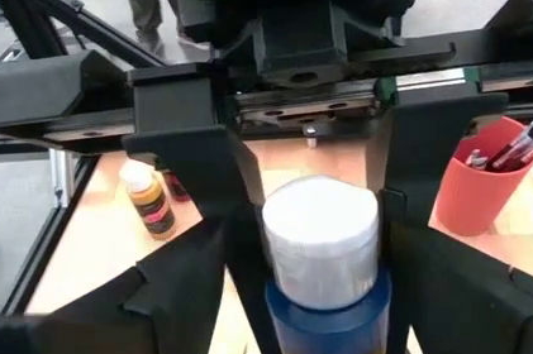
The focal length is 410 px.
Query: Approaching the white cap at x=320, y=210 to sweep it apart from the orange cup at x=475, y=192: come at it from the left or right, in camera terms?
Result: right
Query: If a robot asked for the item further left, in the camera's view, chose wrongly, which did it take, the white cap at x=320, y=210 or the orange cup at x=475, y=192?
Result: the orange cup
